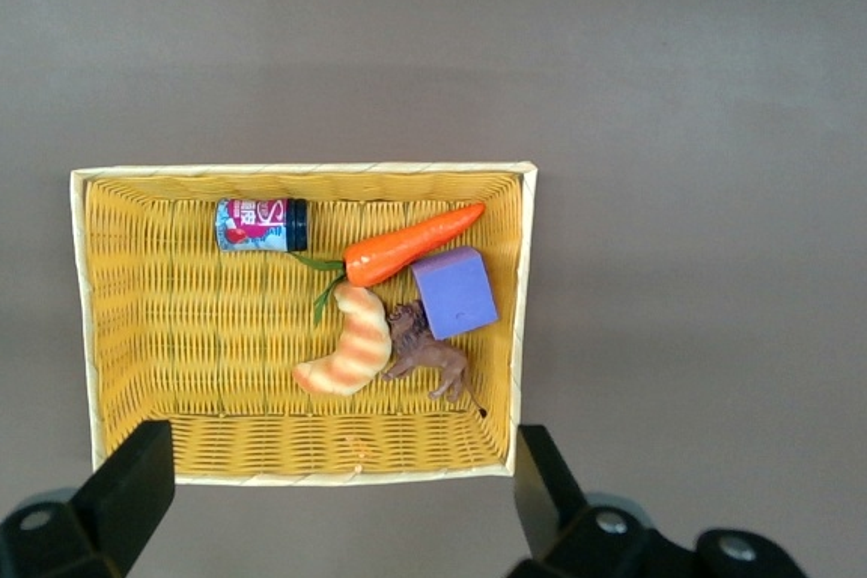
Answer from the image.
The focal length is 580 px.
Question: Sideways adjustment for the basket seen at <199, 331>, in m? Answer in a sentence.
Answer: The horizontal offset in the image from the tool tip to the basket seen at <199, 331> is 0.170 m to the left.

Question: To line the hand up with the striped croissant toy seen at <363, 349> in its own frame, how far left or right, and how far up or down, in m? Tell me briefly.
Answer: It's 0.009 m to the left and 0.099 m down.

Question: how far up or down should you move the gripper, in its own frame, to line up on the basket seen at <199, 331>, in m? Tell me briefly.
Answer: It's 0.090 m down.

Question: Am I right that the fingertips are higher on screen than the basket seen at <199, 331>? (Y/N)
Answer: N.

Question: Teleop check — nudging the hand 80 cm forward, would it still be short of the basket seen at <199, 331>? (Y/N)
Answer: N

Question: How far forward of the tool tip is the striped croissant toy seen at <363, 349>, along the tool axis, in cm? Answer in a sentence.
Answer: Measured along the approach axis, the fingertips are short of the striped croissant toy seen at <363, 349> by 36.7 cm.

